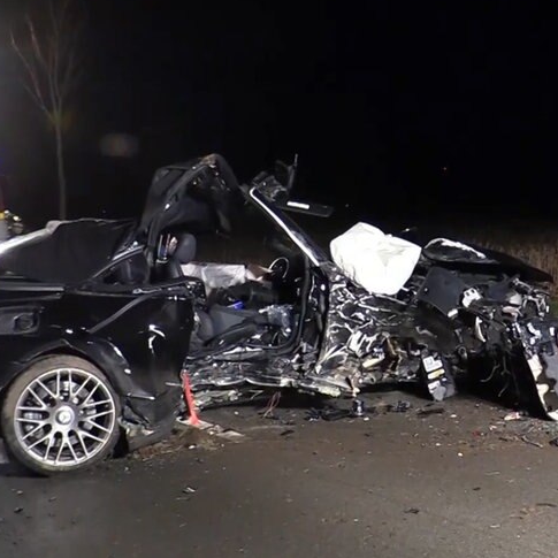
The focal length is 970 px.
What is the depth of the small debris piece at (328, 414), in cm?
761.3
